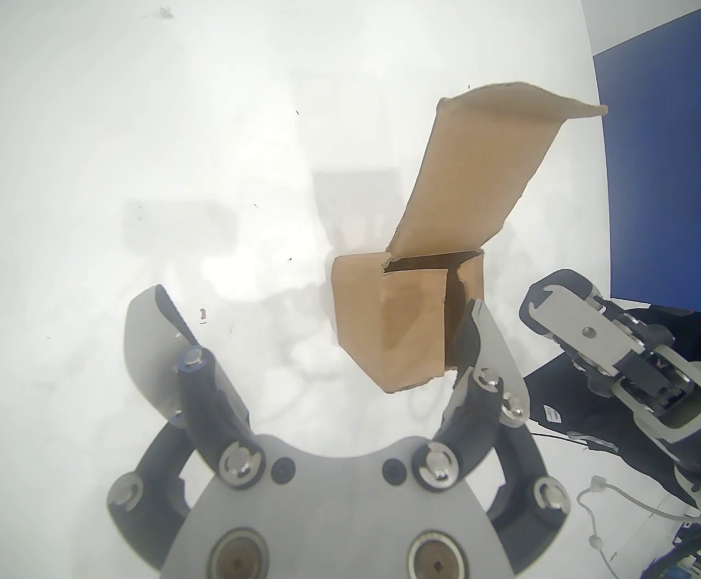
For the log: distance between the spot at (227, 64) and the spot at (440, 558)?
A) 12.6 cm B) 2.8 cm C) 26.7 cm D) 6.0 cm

C) 26.7 cm

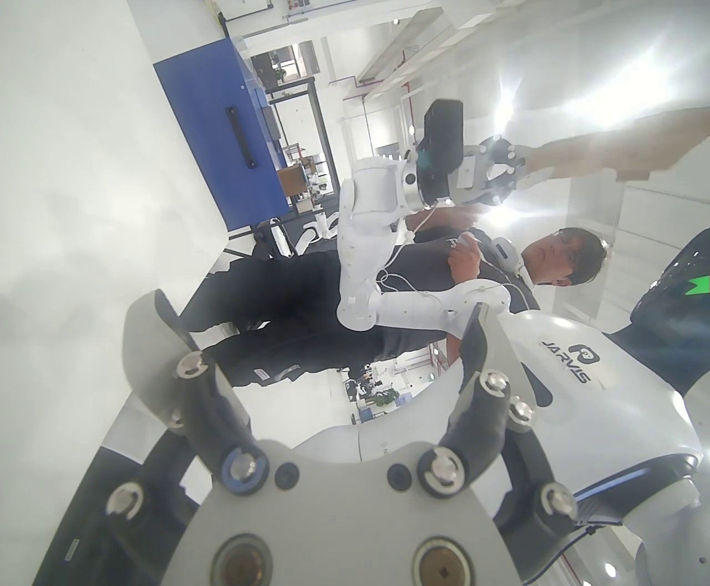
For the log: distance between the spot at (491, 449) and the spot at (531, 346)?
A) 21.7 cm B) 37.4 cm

B) 37.4 cm

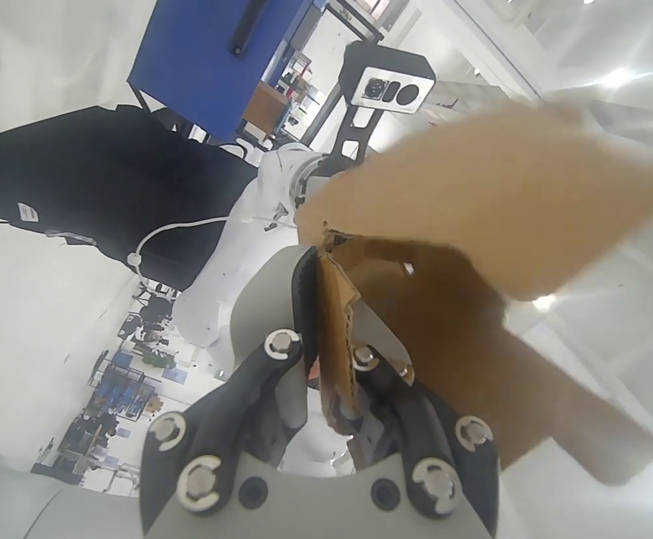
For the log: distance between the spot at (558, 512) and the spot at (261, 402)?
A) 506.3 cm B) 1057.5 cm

A) 506.3 cm

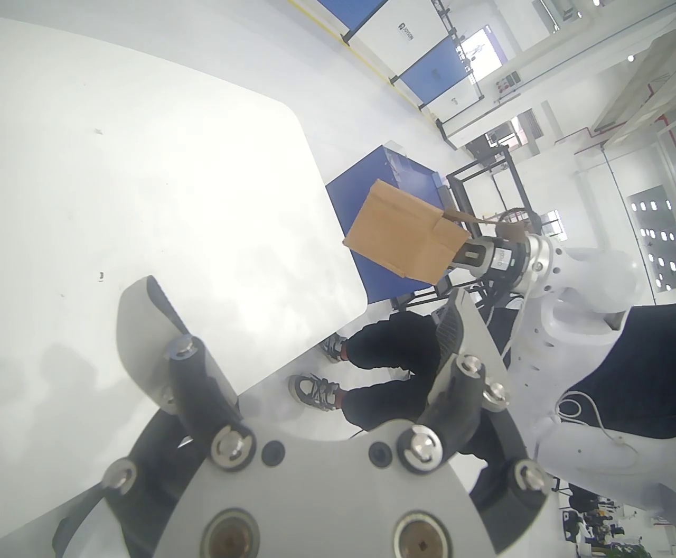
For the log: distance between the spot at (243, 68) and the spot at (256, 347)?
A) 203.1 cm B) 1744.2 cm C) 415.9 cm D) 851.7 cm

A) 203.1 cm

